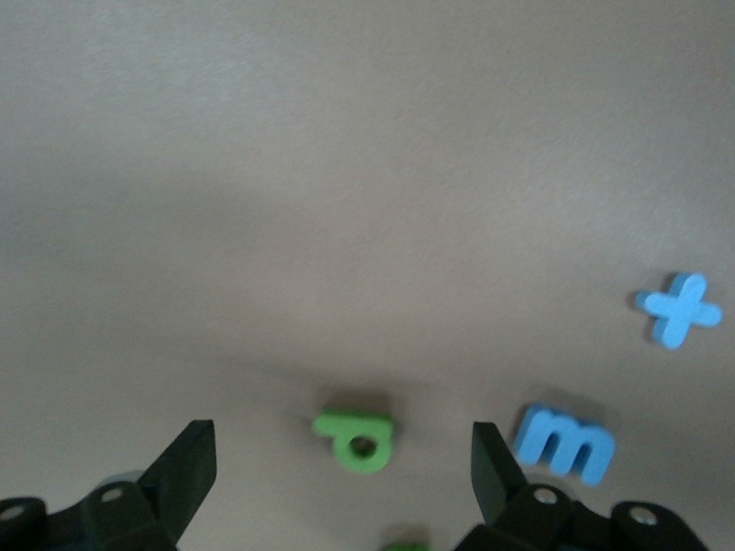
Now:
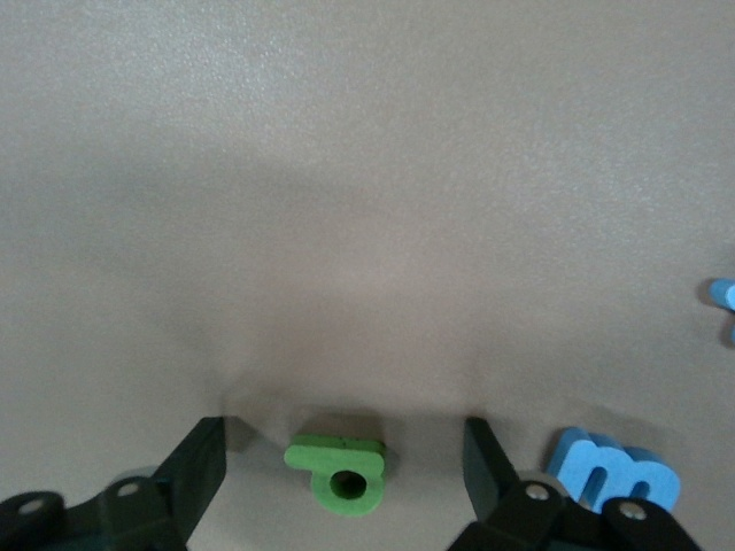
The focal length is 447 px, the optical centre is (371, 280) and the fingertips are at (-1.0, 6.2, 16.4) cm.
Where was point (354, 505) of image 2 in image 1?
[367, 464]
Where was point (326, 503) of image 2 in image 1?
[345, 463]
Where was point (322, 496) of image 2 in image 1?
[342, 457]
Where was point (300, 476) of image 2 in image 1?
[325, 442]
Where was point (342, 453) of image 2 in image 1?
[358, 423]
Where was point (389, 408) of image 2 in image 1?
[396, 386]
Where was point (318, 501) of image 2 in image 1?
[339, 461]
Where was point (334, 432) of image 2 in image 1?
[352, 405]
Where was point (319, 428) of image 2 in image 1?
[340, 403]
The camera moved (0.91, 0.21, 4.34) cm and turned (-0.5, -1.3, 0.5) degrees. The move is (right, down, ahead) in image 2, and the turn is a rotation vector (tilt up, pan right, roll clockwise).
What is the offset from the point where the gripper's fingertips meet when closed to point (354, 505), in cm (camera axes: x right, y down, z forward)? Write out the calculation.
Match in image 1: (367, 464)
Lens distortion: small
Without the rotation = (367, 464) rotated by (0.5, 1.3, -0.5) degrees = (379, 459)
Disparity in y = 459 - 505 = -46 px
Pixels from centre = 459 - 280 = 179 px
Depth = (focal length * move down - pixels from centre * move ahead) / disparity = (447 * 0.21 - 179 * 4.34) / (-46) = (93.87 - 776.86) / (-46) = -682.99 / (-46) = 14.8 cm
Right of the camera = (x - centre x) * depth / focal length = (354 - 371) * 14.8 / 447 = -0.6 cm
Down from the camera = (y - centre y) * depth / focal length = (505 - 280) * 14.8 / 447 = 7.4 cm
From the fingertips = (right, down, depth) - fingertips = (-0.6, 7.4, 14.8) - (-1.0, 6.2, 16.4) = (0.4, 1.2, -1.6) cm
Between the fingers? maybe
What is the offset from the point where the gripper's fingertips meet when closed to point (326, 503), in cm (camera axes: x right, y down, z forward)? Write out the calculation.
Match in image 1: (345, 463)
Lens distortion: small
Without the rotation = (345, 463) rotated by (0.5, 1.3, -0.5) degrees = (357, 458)
Disparity in y = 458 - 503 = -45 px
Pixels from centre = 458 - 280 = 178 px
Depth = (focal length * move down - pixels from centre * move ahead) / disparity = (447 * 0.21 - 178 * 4.34) / (-45) = (93.87 - 772.52) / (-45) = -678.65 / (-45) = 15.1 cm
Right of the camera = (x - centre x) * depth / focal length = (326 - 371) * 15.1 / 447 = -1.5 cm
Down from the camera = (y - centre y) * depth / focal length = (503 - 280) * 15.1 / 447 = 7.5 cm
From the fingertips = (right, down, depth) - fingertips = (-1.5, 7.5, 15.1) - (-1.0, 6.2, 16.4) = (-0.5, 1.3, -1.3) cm
Between the fingers? maybe
